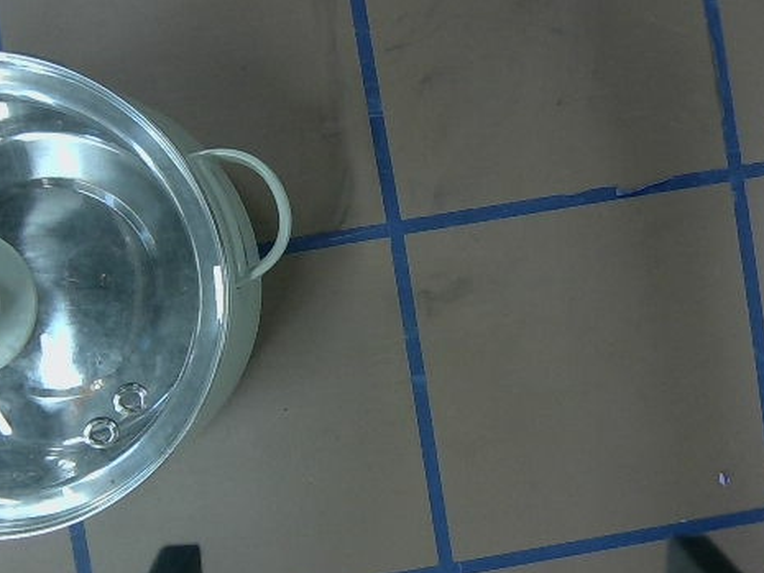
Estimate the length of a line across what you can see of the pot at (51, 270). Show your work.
Actual size ≈ 22.3 cm
Edges: (66, 69), (66, 524)
Size in pixels = 524 - 69 = 455 px
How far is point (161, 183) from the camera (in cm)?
38.5
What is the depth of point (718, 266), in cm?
51.9
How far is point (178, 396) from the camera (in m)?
0.39
